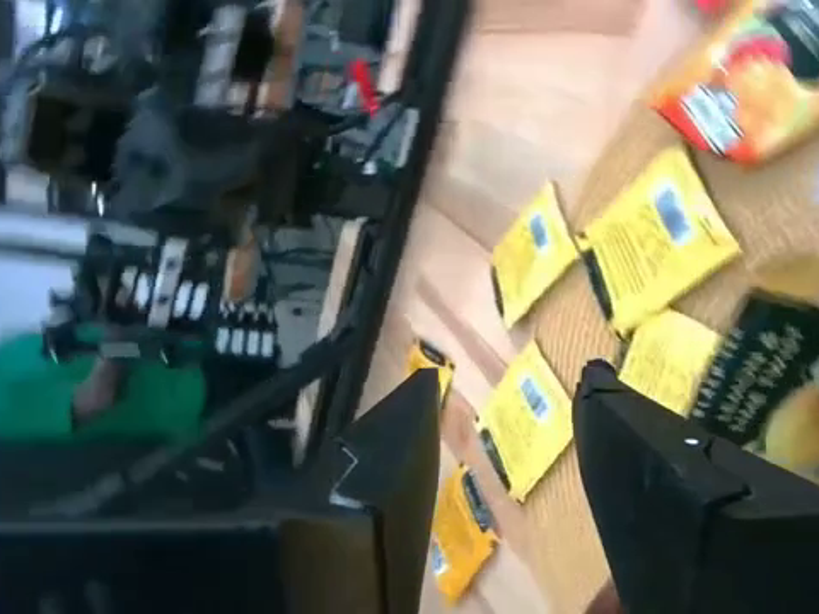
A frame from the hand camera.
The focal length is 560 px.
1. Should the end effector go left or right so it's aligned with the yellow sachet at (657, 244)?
Right
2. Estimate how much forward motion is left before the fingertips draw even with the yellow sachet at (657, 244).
14.7 centimetres
